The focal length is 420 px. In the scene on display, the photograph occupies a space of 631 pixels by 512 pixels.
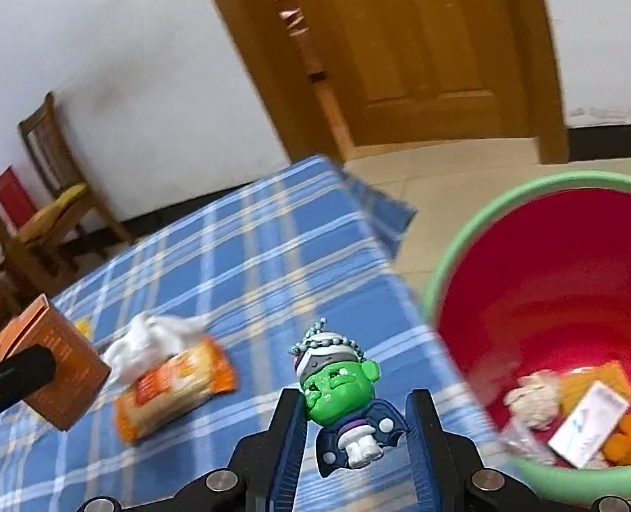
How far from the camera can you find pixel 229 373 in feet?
0.842

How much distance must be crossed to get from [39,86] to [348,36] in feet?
4.733

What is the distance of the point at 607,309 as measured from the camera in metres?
0.342

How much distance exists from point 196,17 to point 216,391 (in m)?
1.387

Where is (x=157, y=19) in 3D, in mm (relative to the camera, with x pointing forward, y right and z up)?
(1263, -587, 860)

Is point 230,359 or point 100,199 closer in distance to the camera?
point 230,359

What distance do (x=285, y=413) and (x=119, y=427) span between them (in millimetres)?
218

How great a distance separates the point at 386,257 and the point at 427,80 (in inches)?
54.38

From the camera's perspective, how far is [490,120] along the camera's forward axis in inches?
55.71

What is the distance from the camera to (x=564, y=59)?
0.977 metres

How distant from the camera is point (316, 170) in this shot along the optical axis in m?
0.464

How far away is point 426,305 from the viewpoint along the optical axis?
287 mm

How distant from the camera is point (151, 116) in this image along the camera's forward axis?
5.162 ft

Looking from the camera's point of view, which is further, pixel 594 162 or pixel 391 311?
pixel 594 162

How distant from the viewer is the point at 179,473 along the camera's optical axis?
0.714 ft

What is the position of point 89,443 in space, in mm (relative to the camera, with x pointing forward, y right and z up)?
(267, -180, -139)

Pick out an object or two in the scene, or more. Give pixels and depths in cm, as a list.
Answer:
- box [55, 365]: 16.2 cm
- white tissue [153, 335]: 27.7 cm
- orange wrapper [177, 389]: 24.7 cm
